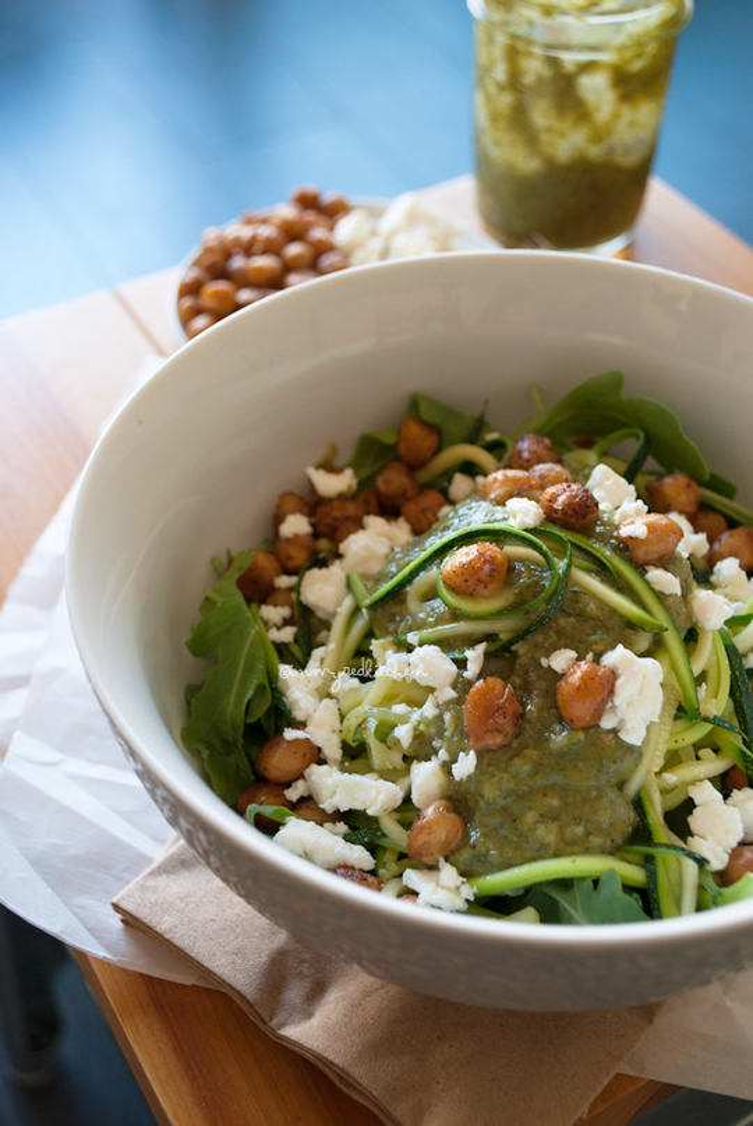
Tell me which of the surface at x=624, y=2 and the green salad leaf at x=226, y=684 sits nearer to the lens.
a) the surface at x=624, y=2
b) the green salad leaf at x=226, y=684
b
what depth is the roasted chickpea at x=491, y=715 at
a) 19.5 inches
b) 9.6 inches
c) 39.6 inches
b
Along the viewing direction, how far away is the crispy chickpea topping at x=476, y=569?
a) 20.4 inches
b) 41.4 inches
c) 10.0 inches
c
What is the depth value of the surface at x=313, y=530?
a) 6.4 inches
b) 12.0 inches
b
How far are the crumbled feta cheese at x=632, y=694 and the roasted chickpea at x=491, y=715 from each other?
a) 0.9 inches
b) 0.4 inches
a
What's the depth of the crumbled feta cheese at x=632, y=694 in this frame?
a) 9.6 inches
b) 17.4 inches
a
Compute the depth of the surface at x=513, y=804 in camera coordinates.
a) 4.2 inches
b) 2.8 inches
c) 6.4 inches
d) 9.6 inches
d
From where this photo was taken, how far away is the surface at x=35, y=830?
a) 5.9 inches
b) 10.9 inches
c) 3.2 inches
b
